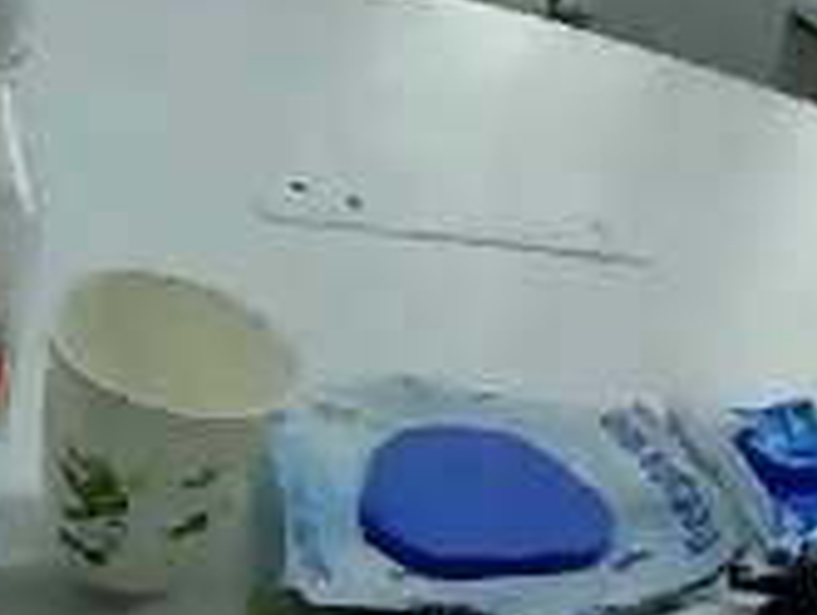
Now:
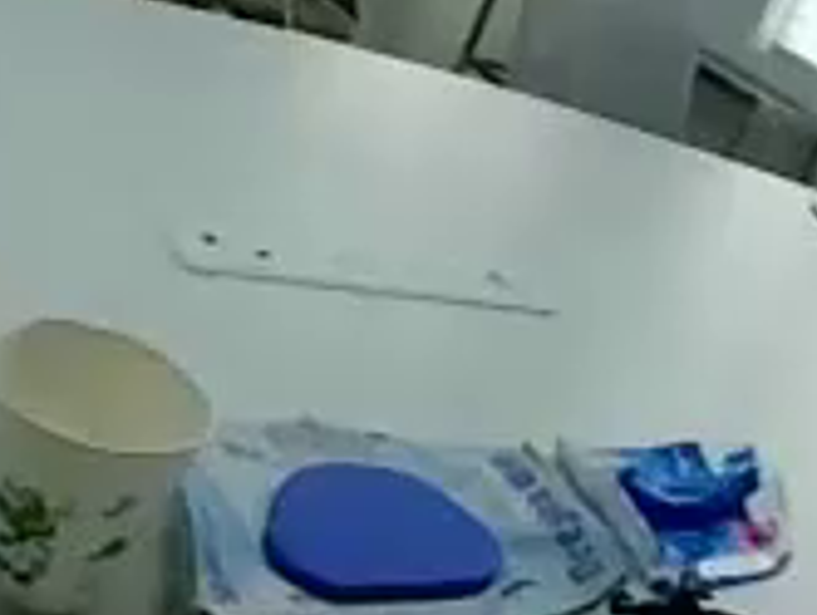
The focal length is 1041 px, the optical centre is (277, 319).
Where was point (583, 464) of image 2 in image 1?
[696, 425]
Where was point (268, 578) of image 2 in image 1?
[365, 552]
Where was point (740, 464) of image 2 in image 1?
out of view
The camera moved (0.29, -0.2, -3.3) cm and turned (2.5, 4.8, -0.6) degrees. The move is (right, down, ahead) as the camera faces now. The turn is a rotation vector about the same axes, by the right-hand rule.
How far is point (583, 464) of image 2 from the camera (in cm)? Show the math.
Match in image 1: (696, 425)
Lens distortion: too large to triangulate
Depth by eye: about 49.4 cm
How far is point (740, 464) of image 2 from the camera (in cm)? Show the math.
Match in image 1: out of view, so can't triangulate
Depth by eye: about 54.0 cm
